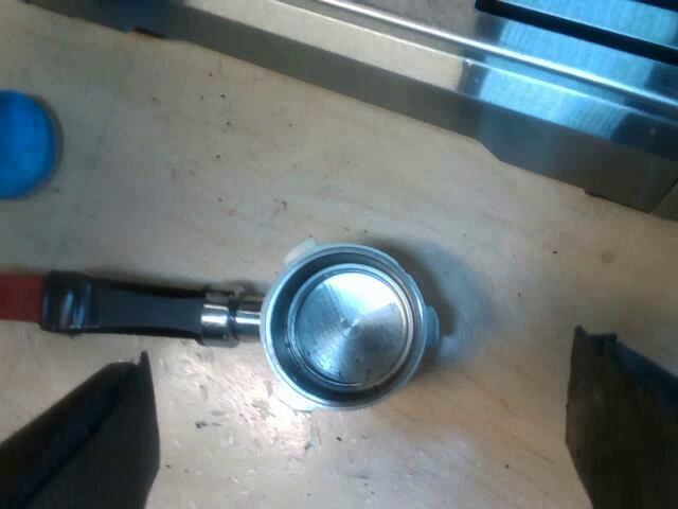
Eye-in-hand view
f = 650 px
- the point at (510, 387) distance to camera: 25.2 cm
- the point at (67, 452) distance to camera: 8.3 cm
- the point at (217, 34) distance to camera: 25.1 cm
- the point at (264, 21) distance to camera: 22.8 cm
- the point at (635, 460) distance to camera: 8.5 cm
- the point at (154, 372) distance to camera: 28.5 cm
